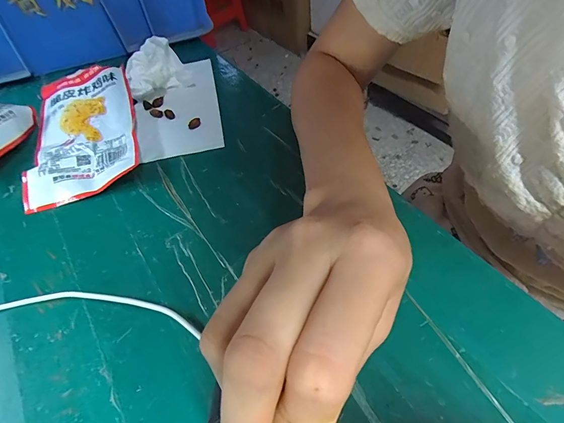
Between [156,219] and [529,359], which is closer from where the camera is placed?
[529,359]

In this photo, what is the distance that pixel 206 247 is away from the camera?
9.90 inches

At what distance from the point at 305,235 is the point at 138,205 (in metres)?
0.21

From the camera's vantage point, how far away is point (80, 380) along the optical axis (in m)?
0.20

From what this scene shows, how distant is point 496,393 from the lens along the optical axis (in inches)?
7.08

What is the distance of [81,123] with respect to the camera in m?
0.34

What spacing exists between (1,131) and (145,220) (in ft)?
0.58

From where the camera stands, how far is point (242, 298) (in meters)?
0.11

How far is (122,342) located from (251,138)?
20.2 centimetres

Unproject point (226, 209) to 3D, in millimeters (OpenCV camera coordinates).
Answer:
(-44, -1, 274)

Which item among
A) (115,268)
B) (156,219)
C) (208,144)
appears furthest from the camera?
(208,144)

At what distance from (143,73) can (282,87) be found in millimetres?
1306

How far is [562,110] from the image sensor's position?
0.590ft

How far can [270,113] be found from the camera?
1.148 ft

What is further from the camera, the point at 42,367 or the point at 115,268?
the point at 115,268

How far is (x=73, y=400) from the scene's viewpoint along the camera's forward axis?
0.632 feet

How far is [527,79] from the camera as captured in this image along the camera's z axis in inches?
7.51

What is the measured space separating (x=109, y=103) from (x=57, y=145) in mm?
67

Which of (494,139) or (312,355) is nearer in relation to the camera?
(312,355)

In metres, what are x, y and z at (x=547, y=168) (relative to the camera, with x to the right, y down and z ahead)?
(0.157, -0.025, 0.203)

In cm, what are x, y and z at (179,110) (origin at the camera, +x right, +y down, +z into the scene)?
(-10.6, -10.5, 35.6)

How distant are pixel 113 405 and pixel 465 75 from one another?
0.30m

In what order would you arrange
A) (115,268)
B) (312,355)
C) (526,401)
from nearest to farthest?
(312,355) < (526,401) < (115,268)
